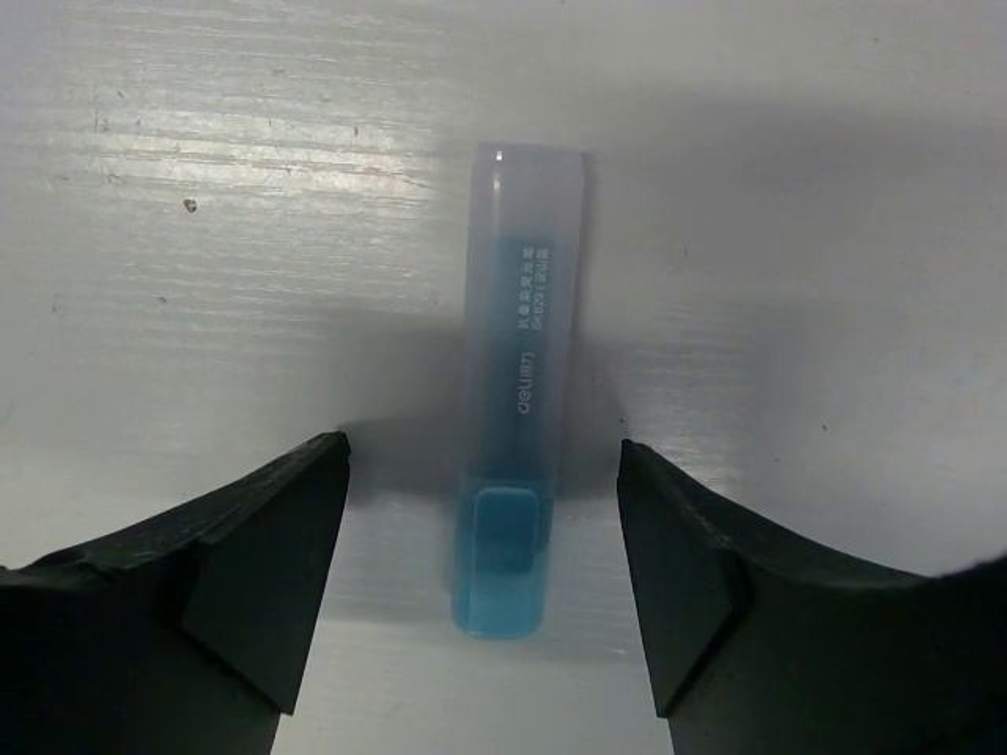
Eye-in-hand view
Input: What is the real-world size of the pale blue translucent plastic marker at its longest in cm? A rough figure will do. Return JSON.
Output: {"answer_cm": 11}
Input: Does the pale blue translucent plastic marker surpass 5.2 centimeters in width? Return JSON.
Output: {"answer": false}
